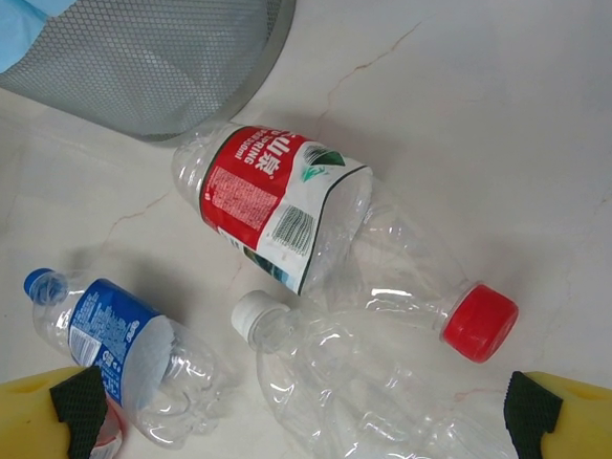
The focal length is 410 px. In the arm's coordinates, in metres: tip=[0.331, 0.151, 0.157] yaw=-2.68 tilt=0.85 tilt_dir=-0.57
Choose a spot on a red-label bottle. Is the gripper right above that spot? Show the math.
Red-label bottle: pixel (270, 195)
Going straight down, the gripper lands at: (442, 362)
Offset right in the image ≈ -0.083 m
Offset up in the image ≈ 0.094 m
Image right, in the arm's axes = (cos(yaw), sin(yaw)) = (cos(-2.68), sin(-2.68)) = (-0.895, -0.445)
Image up, in the arm's axes = (-sin(yaw), cos(yaw)) = (0.445, -0.895)
Move = offset right · image right + offset up · image up = -0.083 · (-0.895, -0.445) + 0.094 · (0.445, -0.895) = (0.116, -0.047) m
New position = tip + move = (0.331, 0.151) + (0.116, -0.047) = (0.447, 0.104) m
Length of the move = √(0.116² + (-0.047)²) = 0.125 m
Lined up (within 0.02 m)? 0.125 ≥ 0.02, so no
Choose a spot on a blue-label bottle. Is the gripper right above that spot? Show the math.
Blue-label bottle: pixel (113, 336)
Going straight down, the gripper lands at: (442, 362)
Offset right in the image ≈ -0.215 m
Offset up in the image ≈ 0.012 m
Image right, in the arm's axes = (cos(yaw), sin(yaw)) = (cos(-2.68), sin(-2.68)) = (-0.895, -0.445)
Image up, in the arm's axes = (-sin(yaw), cos(yaw)) = (0.445, -0.895)
Move = offset right · image right + offset up · image up = -0.215 · (-0.895, -0.445) + 0.012 · (0.445, -0.895) = (0.198, 0.085) m
New position = tip + move = (0.331, 0.151) + (0.198, 0.085) = (0.529, 0.236) m
Length of the move = √(0.198² + 0.085²) = 0.215 m
Lined up (within 0.02 m)? 0.215 ≥ 0.02, so no
